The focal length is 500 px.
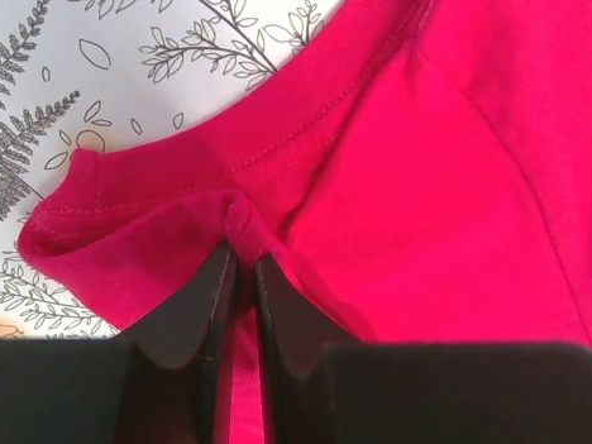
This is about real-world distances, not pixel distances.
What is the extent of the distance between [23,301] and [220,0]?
0.119m

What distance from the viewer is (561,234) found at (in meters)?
0.174

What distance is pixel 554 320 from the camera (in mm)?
198

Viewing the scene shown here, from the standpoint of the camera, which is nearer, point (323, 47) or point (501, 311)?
point (323, 47)

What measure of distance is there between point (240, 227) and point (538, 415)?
0.122 m

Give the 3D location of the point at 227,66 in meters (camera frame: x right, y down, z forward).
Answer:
(-0.020, -0.046, 0.142)

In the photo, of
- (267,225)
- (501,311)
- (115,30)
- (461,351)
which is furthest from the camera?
(501,311)

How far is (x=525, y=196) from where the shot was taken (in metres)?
0.168

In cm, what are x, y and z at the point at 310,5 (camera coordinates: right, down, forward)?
(0.4, -6.2, 14.0)

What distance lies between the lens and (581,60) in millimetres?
148

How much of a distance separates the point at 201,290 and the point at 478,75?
0.340 ft

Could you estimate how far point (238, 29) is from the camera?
0.138 meters

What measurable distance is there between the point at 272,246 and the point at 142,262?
0.041 meters

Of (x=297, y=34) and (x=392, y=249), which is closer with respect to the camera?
(x=297, y=34)

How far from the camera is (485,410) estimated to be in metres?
0.032

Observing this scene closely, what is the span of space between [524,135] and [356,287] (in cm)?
7.2

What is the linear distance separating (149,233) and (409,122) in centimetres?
8.7

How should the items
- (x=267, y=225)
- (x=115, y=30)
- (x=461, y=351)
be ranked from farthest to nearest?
(x=267, y=225)
(x=115, y=30)
(x=461, y=351)

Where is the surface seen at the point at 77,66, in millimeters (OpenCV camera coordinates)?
(-62, -44, 133)

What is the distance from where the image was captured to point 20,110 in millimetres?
135

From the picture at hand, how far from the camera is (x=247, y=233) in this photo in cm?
15.0

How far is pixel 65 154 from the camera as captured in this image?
0.144 m
